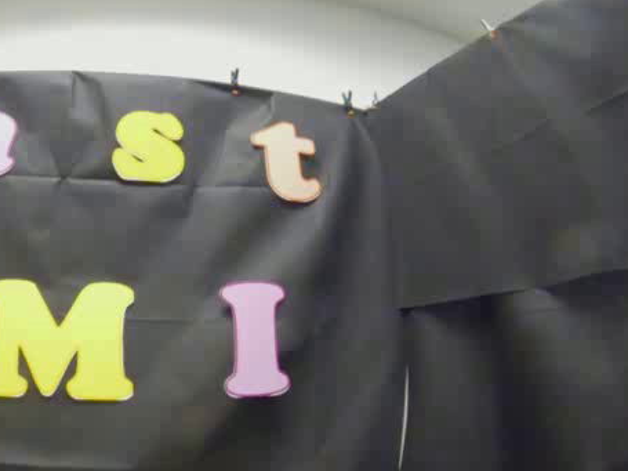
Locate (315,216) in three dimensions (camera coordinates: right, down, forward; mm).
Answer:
(6, -58, 1213)

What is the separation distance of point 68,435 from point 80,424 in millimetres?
39

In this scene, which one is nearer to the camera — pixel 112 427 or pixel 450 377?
pixel 112 427

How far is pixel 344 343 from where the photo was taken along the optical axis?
109.7 centimetres

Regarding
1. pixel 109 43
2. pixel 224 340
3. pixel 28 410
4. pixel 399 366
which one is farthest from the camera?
pixel 109 43

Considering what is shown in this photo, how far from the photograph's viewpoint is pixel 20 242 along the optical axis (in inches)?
35.30

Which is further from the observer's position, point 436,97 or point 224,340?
point 436,97

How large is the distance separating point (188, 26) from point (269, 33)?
0.989 feet

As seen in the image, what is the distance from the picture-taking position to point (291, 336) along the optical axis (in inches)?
41.22

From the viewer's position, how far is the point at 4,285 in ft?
2.741

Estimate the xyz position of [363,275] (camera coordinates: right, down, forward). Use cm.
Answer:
(13.2, 11.2, 119.3)

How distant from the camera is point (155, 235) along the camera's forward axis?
1.044m

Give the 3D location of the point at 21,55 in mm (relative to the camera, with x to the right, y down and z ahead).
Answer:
(-850, -746, 1178)

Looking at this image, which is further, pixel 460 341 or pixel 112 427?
pixel 460 341

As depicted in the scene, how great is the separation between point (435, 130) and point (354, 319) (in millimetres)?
635

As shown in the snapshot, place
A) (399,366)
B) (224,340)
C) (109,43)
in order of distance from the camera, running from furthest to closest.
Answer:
(109,43) → (399,366) → (224,340)

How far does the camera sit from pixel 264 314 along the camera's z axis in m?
1.038

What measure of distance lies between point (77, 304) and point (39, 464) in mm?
423

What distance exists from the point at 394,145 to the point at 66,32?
3.748 ft

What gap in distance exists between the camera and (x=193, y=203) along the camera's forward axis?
1.119 metres

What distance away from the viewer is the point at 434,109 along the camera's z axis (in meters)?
1.243

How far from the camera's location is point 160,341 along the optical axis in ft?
3.021

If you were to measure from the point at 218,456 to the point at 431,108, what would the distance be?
1.174 m
